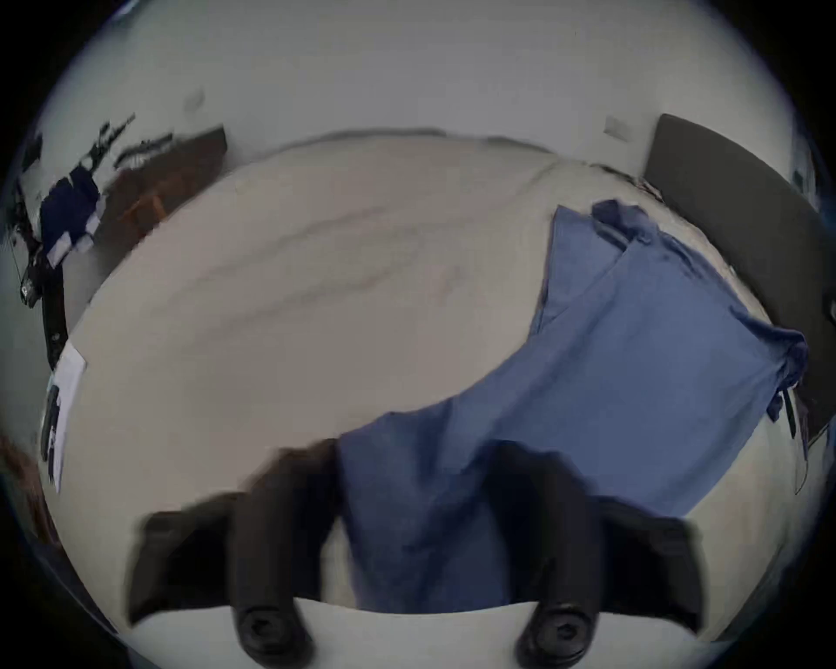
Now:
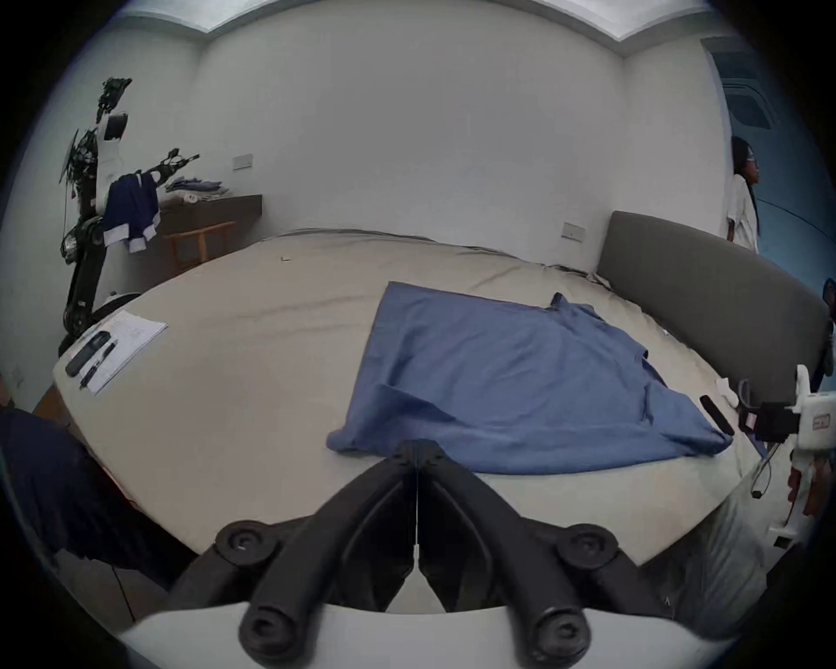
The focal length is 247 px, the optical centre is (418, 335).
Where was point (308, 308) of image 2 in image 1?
[239, 263]
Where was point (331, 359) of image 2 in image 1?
[259, 415]
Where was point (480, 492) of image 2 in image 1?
on the gripper
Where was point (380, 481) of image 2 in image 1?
on the gripper
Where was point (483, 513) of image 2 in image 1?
on the gripper
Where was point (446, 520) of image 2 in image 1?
on the gripper
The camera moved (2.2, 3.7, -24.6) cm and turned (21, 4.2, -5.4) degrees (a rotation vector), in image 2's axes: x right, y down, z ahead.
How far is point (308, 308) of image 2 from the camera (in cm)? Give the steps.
In image 1: (239, 263)
Lens distortion: too large to triangulate
Estimated depth ≈ 45.0 cm
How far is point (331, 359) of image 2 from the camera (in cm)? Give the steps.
In image 1: (259, 415)
Lens distortion: too large to triangulate
Estimated depth ≈ 33.0 cm
